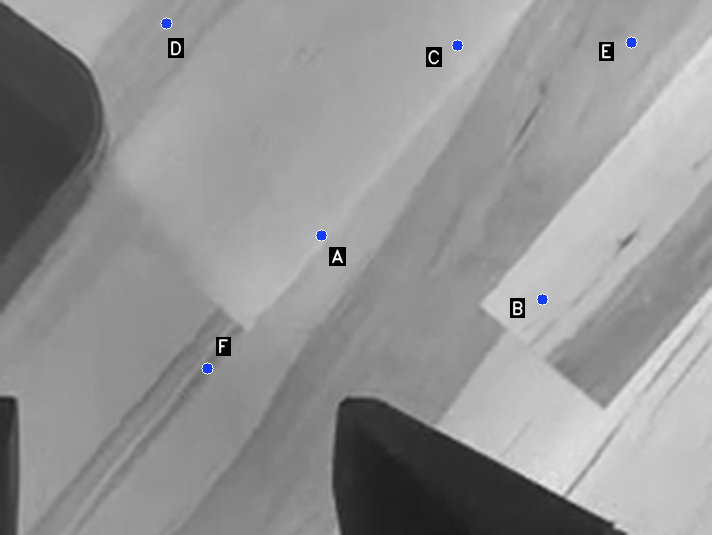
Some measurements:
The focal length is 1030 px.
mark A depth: 0.306 m
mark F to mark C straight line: 0.118 m
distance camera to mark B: 0.312 m
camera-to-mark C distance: 0.313 m
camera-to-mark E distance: 0.318 m
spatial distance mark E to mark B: 0.077 m
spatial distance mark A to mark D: 0.078 m
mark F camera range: 0.300 m
